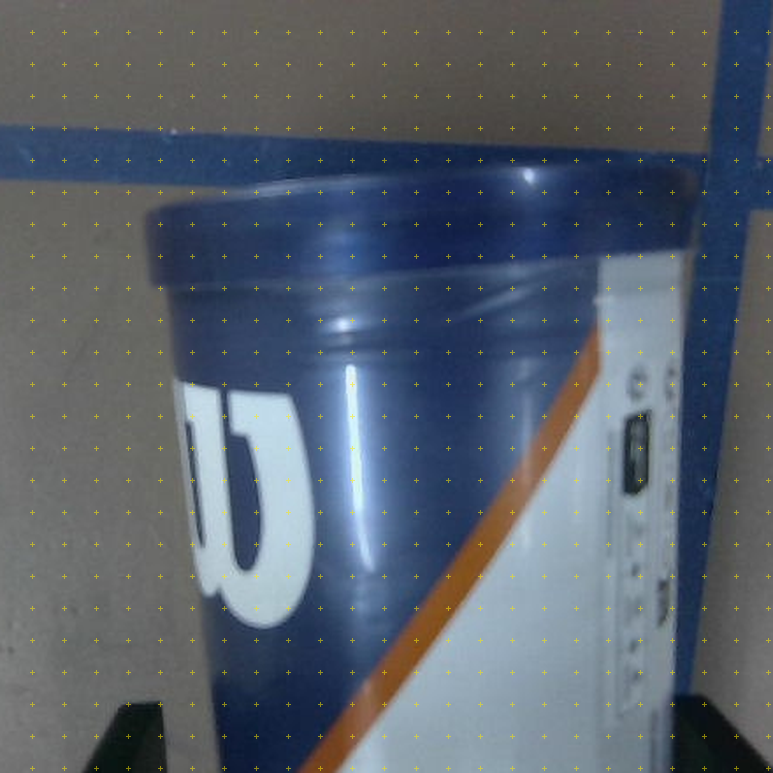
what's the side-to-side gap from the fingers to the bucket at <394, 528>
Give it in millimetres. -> left: 6 millimeters
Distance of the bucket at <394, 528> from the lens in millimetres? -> 94 millimeters
